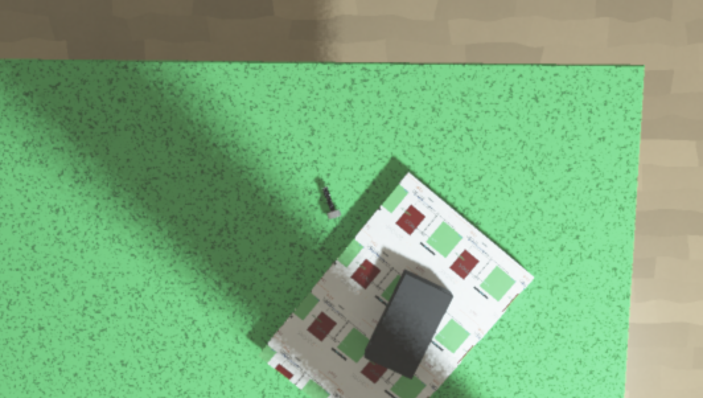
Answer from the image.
measured depth of the block near (408, 324)	41 centimetres
pixel (324, 163) camera distance	45 centimetres
sensor-to-bolt near (331, 206) distance	44 centimetres
